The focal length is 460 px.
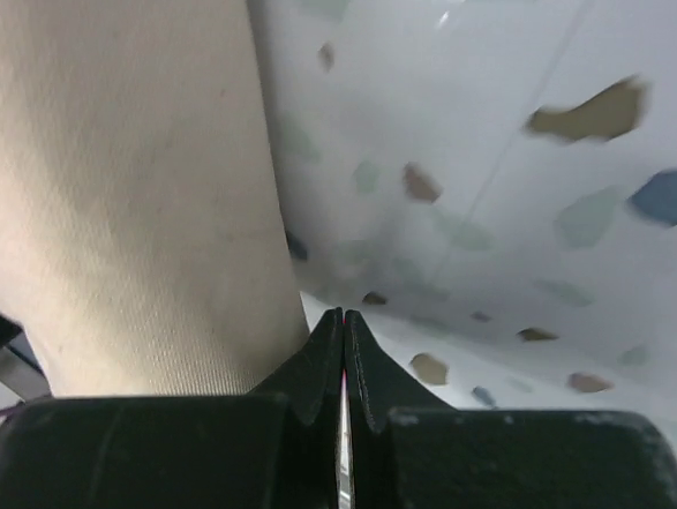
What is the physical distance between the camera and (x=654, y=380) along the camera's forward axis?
10.8 cm

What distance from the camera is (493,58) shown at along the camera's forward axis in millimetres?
80

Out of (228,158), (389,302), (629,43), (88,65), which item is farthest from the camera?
(389,302)

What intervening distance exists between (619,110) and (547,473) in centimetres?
6.8

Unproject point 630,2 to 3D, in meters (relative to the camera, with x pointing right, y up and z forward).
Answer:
(0.042, 0.037, 0.065)

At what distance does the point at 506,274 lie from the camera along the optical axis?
0.111 metres

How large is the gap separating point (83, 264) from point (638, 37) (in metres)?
0.115

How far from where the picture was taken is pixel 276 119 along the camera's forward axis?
0.376ft

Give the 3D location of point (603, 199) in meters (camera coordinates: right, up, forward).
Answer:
(0.051, 0.011, 0.086)

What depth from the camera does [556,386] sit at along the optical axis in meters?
0.128

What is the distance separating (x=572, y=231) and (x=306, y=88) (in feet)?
0.216

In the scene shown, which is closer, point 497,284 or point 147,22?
point 147,22

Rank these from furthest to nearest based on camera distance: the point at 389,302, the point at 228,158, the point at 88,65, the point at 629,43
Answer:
the point at 389,302
the point at 228,158
the point at 88,65
the point at 629,43

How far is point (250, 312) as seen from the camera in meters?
0.125

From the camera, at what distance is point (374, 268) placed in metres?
0.135

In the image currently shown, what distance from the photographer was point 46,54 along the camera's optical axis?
0.086 metres

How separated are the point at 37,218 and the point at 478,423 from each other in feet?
0.334

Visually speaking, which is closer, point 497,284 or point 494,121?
point 494,121

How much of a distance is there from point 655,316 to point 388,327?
7.8cm

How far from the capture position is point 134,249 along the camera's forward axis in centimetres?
10.5

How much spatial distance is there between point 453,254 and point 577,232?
3.0cm

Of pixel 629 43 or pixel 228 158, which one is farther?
pixel 228 158

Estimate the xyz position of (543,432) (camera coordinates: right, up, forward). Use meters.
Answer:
(0.015, -0.013, 0.032)
